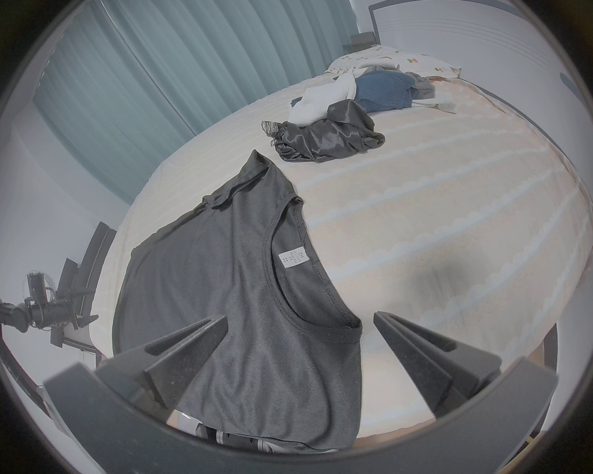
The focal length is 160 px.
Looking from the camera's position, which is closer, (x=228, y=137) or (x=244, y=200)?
(x=244, y=200)

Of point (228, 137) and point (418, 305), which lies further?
point (228, 137)

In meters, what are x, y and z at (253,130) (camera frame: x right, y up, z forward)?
(-0.153, 0.382, 0.495)

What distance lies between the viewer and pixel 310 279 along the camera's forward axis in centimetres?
17.1

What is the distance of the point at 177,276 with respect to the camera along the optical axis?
0.818 ft

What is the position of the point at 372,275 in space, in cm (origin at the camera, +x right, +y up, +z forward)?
(7.8, -3.9, 15.2)

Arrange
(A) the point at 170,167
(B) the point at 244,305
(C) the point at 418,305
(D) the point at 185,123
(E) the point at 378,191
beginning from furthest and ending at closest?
(D) the point at 185,123
(A) the point at 170,167
(E) the point at 378,191
(B) the point at 244,305
(C) the point at 418,305

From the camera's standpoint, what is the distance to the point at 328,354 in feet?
0.405

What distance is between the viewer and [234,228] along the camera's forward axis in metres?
0.247

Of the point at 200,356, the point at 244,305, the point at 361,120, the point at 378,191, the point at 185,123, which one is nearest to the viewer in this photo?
the point at 200,356

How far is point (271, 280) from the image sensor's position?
182 mm

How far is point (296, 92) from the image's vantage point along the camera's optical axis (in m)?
0.634

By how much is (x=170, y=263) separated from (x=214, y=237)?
0.133m

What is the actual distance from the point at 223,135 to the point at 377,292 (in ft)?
2.707

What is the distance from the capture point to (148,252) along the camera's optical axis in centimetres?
33.9

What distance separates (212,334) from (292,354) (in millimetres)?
98

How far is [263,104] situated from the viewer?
27.70 inches

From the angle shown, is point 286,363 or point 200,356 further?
point 286,363

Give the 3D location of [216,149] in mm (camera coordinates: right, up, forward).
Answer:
(-311, 340, 535)

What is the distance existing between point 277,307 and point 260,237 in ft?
0.326

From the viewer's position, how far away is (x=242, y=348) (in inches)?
6.00

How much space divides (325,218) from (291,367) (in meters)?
0.176
